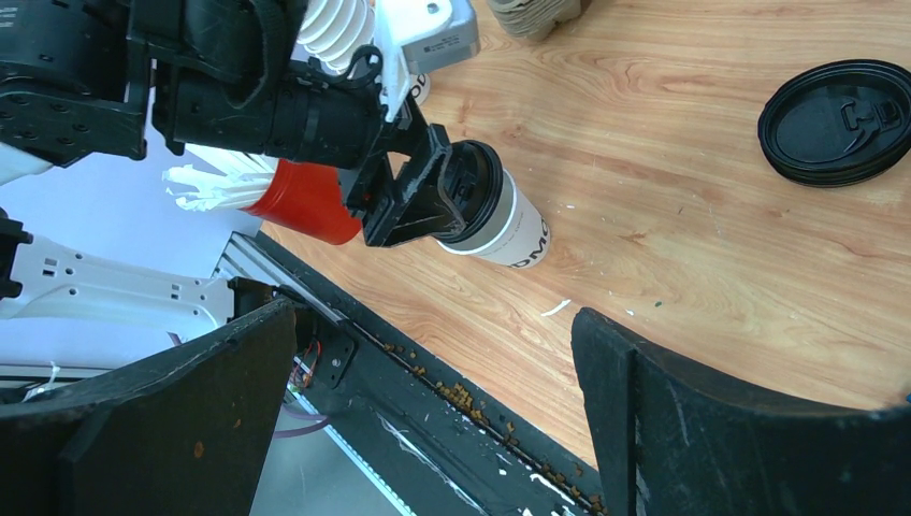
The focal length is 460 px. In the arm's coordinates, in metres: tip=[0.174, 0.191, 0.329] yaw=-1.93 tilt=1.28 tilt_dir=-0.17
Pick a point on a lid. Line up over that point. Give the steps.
Lid: at (836, 115)
Where the gripper would land: (645, 378)
Offset right in the image ≈ 0.169 m
Offset up in the image ≈ 0.179 m
Image right, in the arm's axes = (cos(yaw), sin(yaw)) = (cos(-1.93), sin(-1.93)) = (-0.352, -0.936)
Image up, in the arm's axes = (-sin(yaw), cos(yaw)) = (0.936, -0.352)
Move = offset right × image right + offset up × image up = 0.169 × (-0.352, -0.936) + 0.179 × (0.936, -0.352) = (0.108, -0.221) m
New position = tip + move = (0.174, 0.191) + (0.108, -0.221) = (0.282, -0.030) m
Length of the move = √(0.108² + (-0.221)²) = 0.246 m
Lined up to begin with (within 0.02 m)? 0.246 ≥ 0.02, so no
